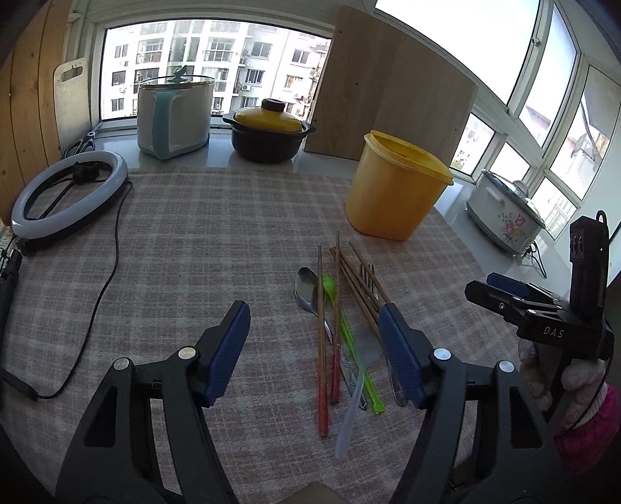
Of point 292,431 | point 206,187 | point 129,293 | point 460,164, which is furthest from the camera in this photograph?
point 460,164

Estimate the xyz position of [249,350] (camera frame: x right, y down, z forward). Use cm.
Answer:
(-5.6, 9.1, 20.4)

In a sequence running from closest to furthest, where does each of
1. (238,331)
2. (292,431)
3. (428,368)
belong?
1. (428,368)
2. (238,331)
3. (292,431)

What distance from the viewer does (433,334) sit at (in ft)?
0.890

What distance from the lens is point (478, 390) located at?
0.192 feet

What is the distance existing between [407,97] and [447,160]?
12.12 inches

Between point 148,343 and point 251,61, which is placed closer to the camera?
point 148,343

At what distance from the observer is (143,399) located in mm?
57

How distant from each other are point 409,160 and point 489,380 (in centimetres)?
28.0

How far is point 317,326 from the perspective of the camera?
0.242 meters

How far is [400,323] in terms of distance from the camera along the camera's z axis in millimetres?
93

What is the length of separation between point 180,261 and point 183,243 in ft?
0.093

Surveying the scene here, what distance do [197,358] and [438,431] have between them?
7.7 centimetres

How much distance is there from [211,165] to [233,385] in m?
0.382

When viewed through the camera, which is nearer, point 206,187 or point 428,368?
point 428,368

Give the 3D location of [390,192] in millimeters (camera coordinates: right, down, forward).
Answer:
(112, -83, 315)

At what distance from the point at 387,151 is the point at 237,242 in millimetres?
225

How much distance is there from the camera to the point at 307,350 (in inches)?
8.65

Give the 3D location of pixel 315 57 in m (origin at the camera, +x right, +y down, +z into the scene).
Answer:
(0.013, -0.530, 0.497)

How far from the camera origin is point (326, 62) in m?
0.429

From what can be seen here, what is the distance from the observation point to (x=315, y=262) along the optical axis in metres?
0.307

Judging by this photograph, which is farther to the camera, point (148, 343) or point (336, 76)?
point (336, 76)

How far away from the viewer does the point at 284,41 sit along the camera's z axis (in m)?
0.442
